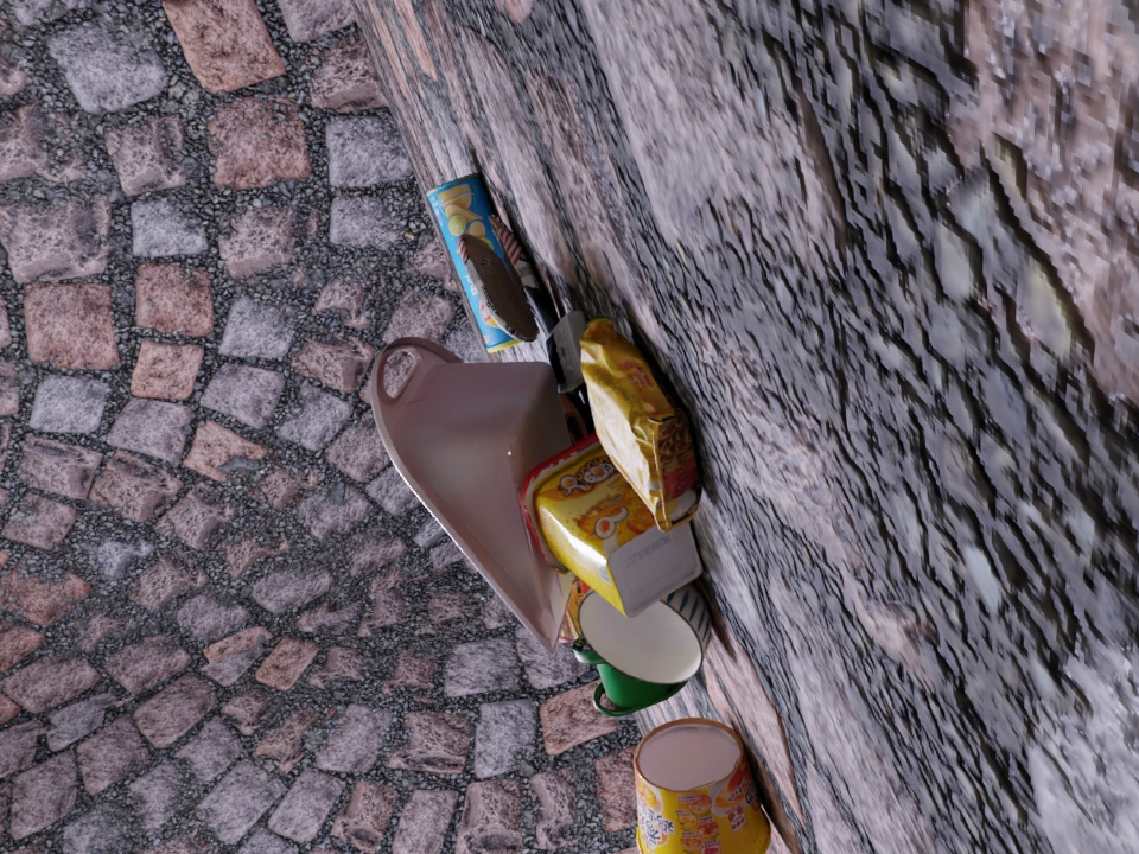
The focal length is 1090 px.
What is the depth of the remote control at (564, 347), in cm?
100.9
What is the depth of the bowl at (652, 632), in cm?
95.3
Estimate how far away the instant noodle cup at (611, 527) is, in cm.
88.7
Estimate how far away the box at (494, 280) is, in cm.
119.1
